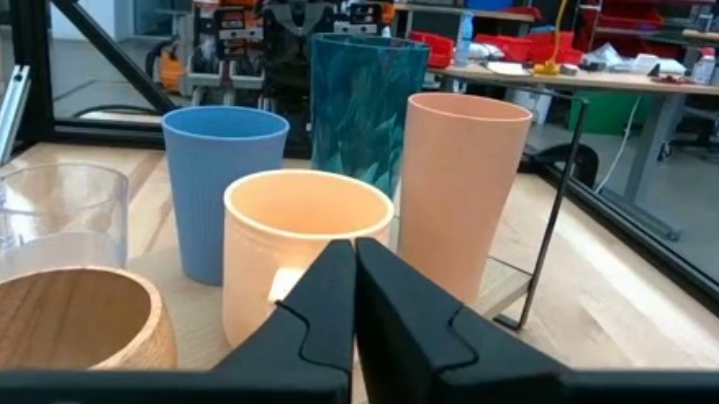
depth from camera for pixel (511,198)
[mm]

Roughly 696 millimeters

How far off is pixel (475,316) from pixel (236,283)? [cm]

Roughly 20.3 centimeters

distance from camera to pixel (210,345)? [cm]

Roughly 29.3 centimeters

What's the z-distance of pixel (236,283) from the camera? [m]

Roughly 0.260 meters

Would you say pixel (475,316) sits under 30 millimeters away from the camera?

No

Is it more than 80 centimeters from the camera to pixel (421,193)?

No

